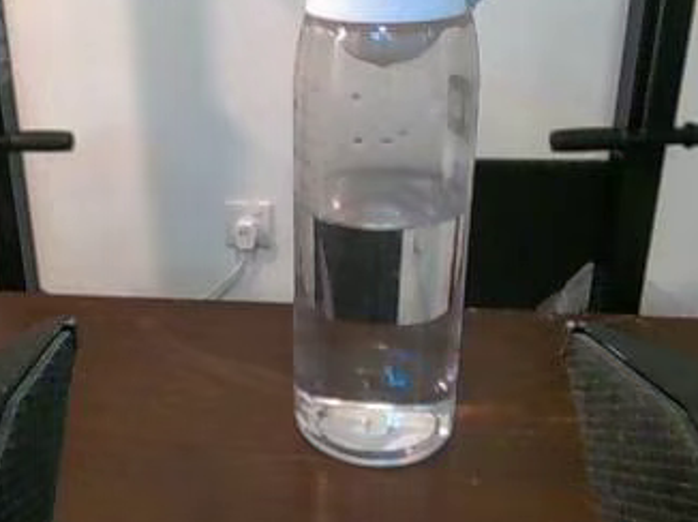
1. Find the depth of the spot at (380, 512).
Approximately 36.6 cm
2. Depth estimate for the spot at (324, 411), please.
Approximately 38.6 cm
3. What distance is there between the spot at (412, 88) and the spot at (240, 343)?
Approximately 21.2 cm
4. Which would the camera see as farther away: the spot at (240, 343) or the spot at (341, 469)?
The spot at (240, 343)
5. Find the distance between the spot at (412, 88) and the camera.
Approximately 31.5 cm
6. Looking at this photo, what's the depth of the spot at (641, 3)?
Approximately 106.9 cm
